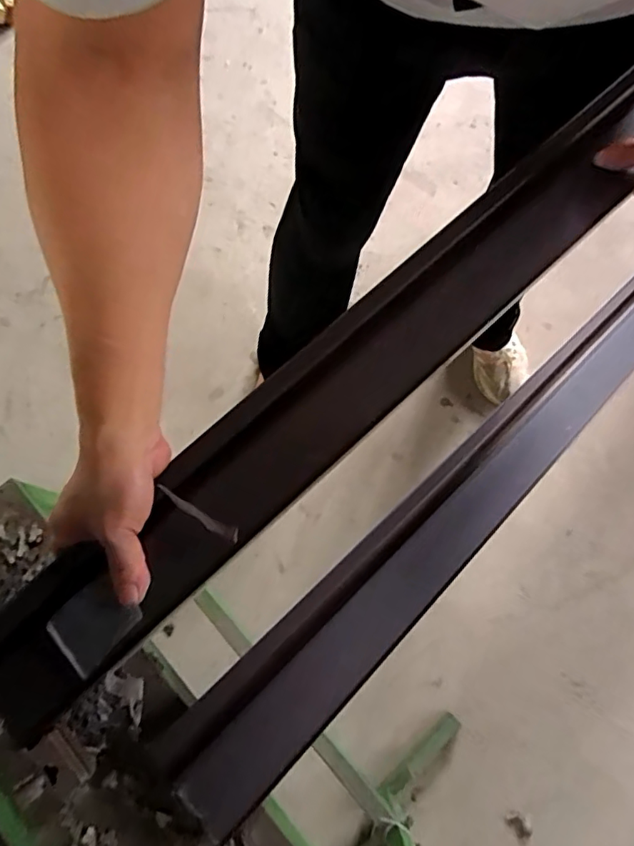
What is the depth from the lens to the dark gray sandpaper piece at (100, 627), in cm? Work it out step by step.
Edge pixels: (139, 606), (75, 672)
Physical span across the line of sight ~ 7.0 cm
Apparent span = sqrt((139 - 75)**2 + (672 - 606)**2) = 92 px
Focal length ~ 540 px
Depth = focal length * physical span / apparent span = 540 * 7.0 / 92 = 41.1 cm
